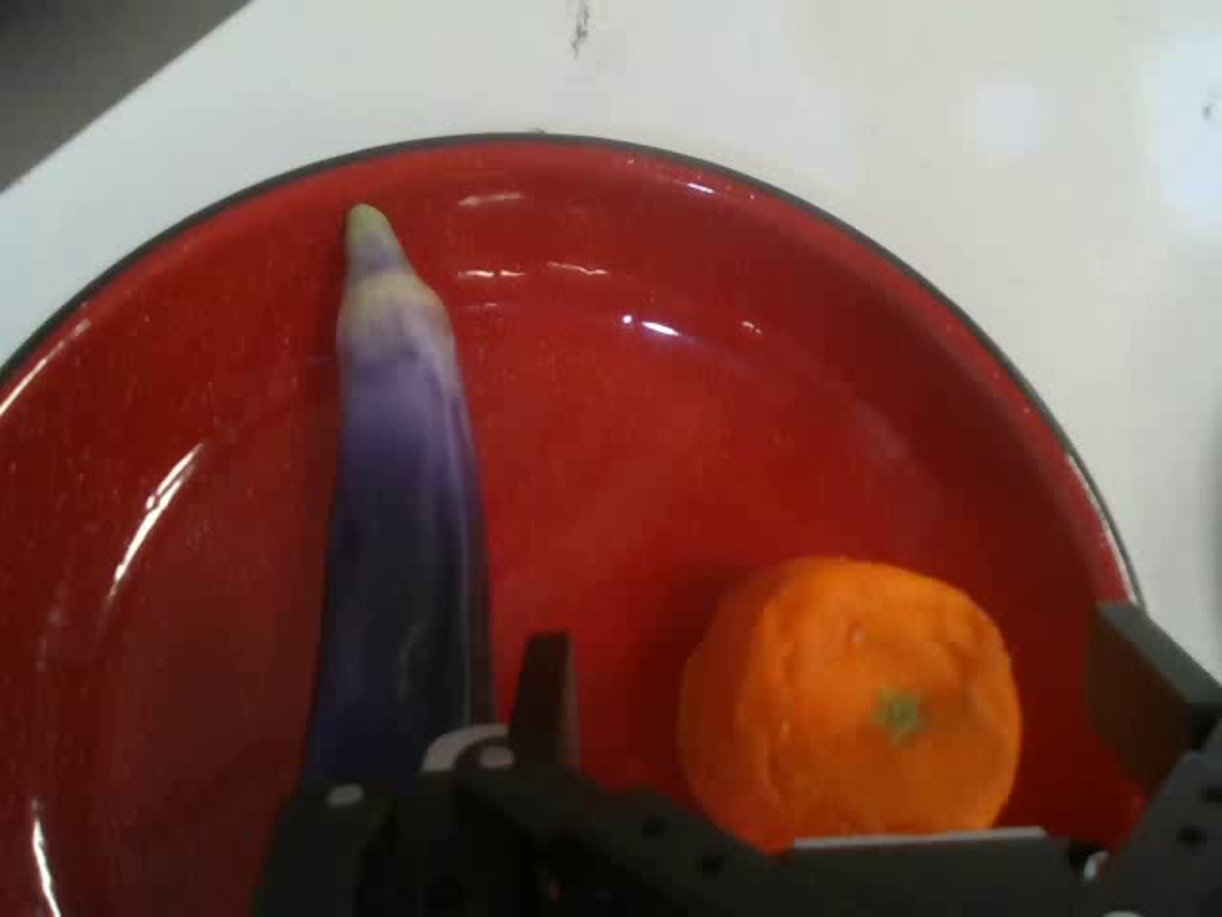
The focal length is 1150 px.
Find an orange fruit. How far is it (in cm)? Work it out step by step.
Location: (850, 696)
Endpoints: (679, 715), (1013, 681)
Apparent size = √((1013 − 679)² + (715 − 681)²) = 336 px
Physical size ≈ 6.4 cm
Distance = focal length × physical size / apparent size = 1150 × 6.4 / 336 = 21.9 cm
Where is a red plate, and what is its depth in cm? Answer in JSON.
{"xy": [718, 390], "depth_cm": 26.4}
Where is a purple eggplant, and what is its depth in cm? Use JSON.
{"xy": [405, 673], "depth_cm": 21.8}
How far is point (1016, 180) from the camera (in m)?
0.29
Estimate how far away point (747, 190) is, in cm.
25.3
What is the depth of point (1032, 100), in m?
0.29
